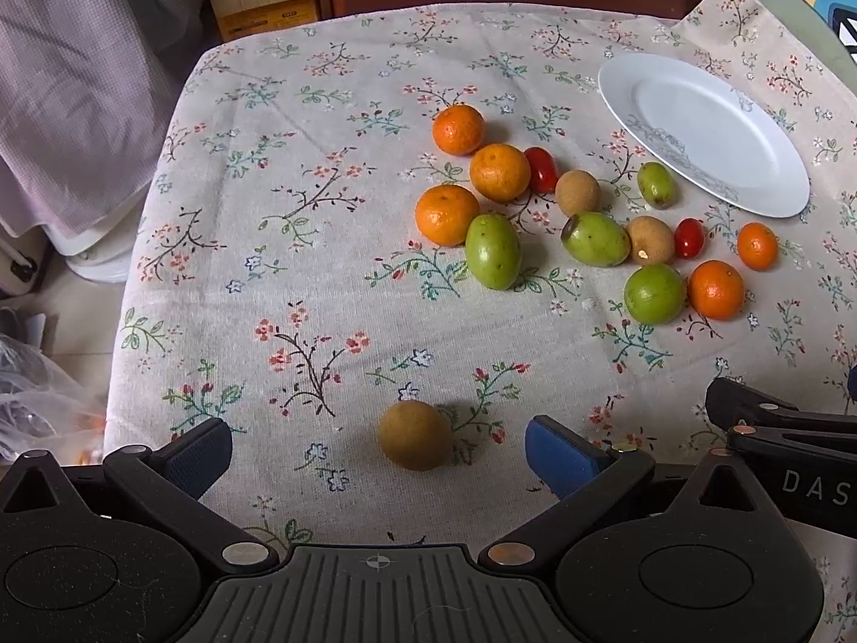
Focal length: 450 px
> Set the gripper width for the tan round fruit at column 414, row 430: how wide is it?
0.029 meters
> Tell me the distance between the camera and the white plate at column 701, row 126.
0.285 meters
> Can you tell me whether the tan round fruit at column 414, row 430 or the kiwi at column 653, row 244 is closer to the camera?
the tan round fruit
